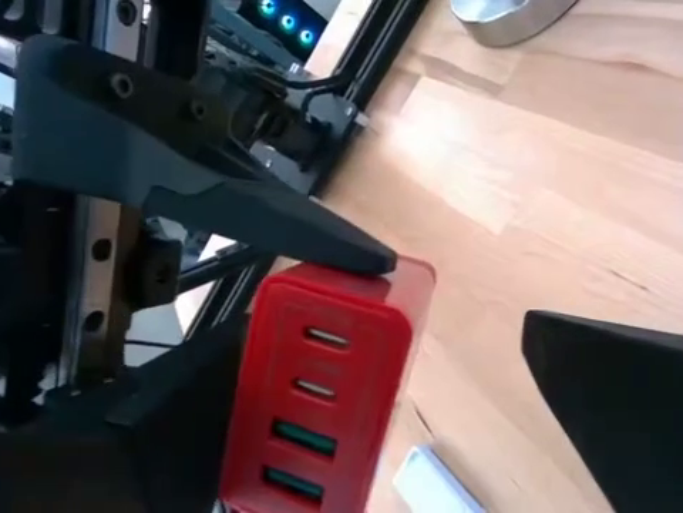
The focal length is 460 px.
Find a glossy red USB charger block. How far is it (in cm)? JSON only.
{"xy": [336, 325], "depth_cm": 7.7}
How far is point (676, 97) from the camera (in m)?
0.284
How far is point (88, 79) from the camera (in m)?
0.097
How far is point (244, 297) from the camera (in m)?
0.576
